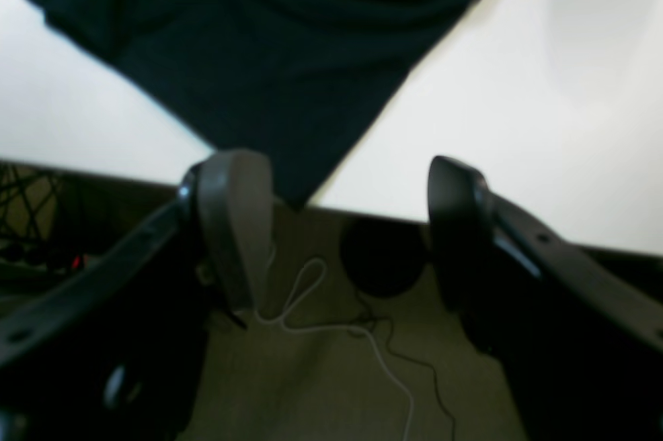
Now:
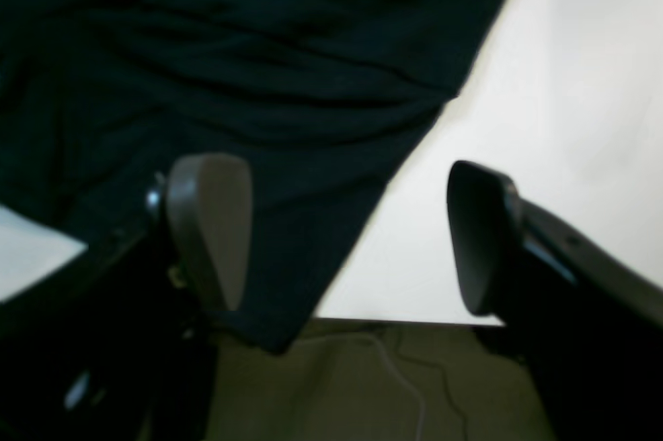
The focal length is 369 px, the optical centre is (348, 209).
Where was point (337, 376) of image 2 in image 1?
[327, 366]
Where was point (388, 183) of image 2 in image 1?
[410, 73]
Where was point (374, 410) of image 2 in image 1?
[361, 404]
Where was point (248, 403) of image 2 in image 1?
[235, 385]
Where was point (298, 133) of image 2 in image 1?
[334, 14]
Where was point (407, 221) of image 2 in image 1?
[426, 106]
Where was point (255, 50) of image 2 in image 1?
out of view
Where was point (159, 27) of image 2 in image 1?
out of view
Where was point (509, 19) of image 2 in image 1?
out of view
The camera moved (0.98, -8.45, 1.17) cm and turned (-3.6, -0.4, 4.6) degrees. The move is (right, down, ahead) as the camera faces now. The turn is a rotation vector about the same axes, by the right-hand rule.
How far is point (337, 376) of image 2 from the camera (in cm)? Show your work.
Match in image 1: (327, 366)
Lens distortion: small
With the camera's turn undone = (327, 366) rotated by (3.6, 0.4, -4.6) degrees = (341, 340)
Parallax in y = 340 - 376 = -36 px
Pixels from centre = 340 - 209 = 131 px
Depth = (focal length * move down - pixels from centre * move ahead) / parallax = (369 * (-8.45) - 131 * 1.17) / (-36) = (-3118.05 - 153.27) / (-36) = -3271.32 / (-36) = 90.9 cm
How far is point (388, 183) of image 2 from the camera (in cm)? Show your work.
Match in image 1: (410, 73)
Lens distortion: small
With the camera's turn undone = (410, 73) rotated by (3.6, 0.4, -4.6) degrees = (402, 41)
Parallax in y = 41 - 183 = -142 px
Pixels from centre = 41 - 209 = -168 px
Depth = (focal length * move down - pixels from centre * move ahead) / parallax = (369 * (-8.45) - (-168) * 1.17) / (-142) = (-3118.05 - (-196.56)) / (-142) = -2921.49 / (-142) = 20.6 cm
